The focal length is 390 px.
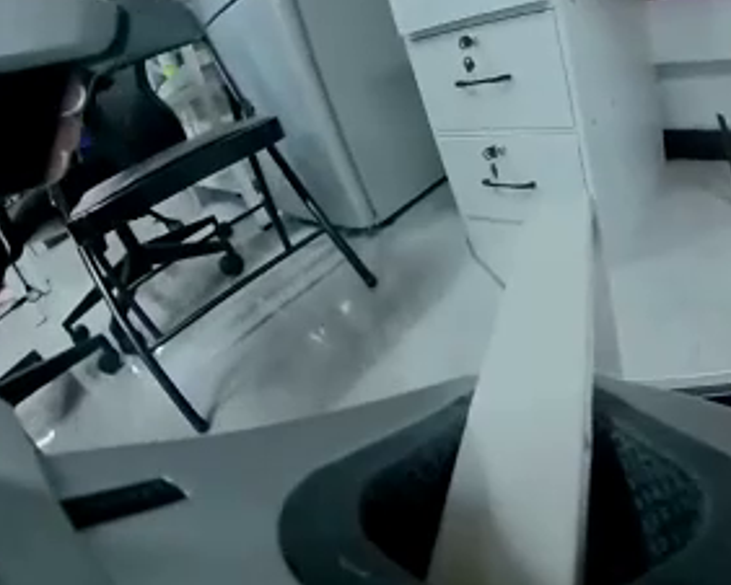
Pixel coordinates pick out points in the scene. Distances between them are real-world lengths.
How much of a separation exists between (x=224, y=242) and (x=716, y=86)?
4.648ft

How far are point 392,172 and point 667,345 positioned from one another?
0.821 metres

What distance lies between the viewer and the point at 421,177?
3.713 feet

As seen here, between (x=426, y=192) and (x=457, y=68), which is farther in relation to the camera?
(x=426, y=192)

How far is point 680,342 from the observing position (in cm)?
43.5

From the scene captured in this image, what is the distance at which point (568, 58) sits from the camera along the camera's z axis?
0.406 metres

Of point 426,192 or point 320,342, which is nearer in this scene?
point 320,342

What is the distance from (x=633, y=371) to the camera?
0.449 m

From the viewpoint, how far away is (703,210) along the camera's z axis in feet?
1.893

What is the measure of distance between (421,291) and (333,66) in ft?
1.856

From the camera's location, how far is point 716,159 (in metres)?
0.659

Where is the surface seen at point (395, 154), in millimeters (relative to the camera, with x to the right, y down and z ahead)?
(66, -373, 1053)

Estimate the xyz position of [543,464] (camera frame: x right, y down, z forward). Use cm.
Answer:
(3.0, 3.4, 6.9)

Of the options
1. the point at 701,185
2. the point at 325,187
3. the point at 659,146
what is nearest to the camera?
the point at 701,185

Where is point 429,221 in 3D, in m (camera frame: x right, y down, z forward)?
(0.161, -0.185, 1.041)

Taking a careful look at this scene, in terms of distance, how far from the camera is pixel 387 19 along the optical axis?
2.979 feet

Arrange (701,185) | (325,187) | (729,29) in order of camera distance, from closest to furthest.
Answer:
(729,29) < (701,185) < (325,187)

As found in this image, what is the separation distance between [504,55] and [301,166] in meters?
0.721

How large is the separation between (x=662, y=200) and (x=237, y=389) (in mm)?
963

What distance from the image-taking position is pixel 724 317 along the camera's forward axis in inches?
16.34

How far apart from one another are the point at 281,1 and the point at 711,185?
106.9 cm

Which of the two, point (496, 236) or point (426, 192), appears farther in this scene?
point (426, 192)

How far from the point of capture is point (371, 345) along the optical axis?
0.758 metres
